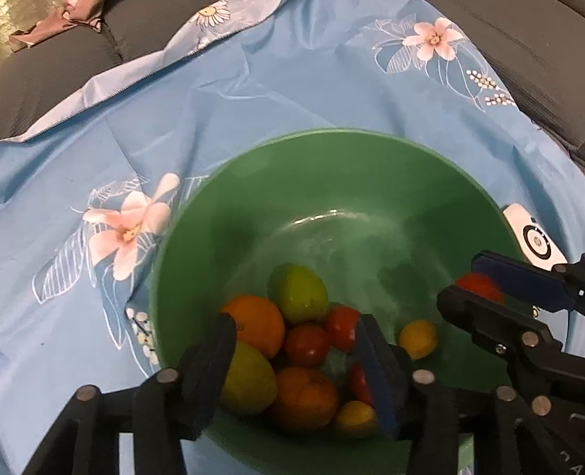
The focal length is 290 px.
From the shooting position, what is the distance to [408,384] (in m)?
0.070

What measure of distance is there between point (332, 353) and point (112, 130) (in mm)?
388

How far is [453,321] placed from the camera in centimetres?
10.6

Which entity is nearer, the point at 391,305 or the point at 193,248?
the point at 193,248

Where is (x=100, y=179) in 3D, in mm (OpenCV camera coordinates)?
(-221, -68, 275)

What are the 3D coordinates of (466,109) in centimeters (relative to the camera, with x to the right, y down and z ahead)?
(25.1, -18.9, 33.6)

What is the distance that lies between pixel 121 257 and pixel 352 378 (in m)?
0.185

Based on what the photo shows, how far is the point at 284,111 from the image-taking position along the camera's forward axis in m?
0.329

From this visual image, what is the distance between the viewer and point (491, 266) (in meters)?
0.118

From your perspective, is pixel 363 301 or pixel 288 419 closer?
pixel 288 419

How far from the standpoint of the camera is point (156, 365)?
15.2 cm

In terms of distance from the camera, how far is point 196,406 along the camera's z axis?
0.063 meters

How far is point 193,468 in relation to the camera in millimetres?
134

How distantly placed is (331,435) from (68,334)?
0.228 meters

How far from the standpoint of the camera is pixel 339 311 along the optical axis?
17.4cm

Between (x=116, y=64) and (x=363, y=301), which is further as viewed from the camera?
(x=116, y=64)

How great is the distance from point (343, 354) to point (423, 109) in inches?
13.52

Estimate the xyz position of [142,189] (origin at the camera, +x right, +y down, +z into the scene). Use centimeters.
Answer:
(-14.8, -4.8, 25.6)

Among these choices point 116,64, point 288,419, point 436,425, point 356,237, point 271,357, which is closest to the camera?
point 436,425

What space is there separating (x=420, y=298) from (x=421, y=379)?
0.422 feet

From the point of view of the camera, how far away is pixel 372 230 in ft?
0.704

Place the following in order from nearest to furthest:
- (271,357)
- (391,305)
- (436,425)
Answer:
(436,425) < (271,357) < (391,305)

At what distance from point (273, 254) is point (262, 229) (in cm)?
1.9
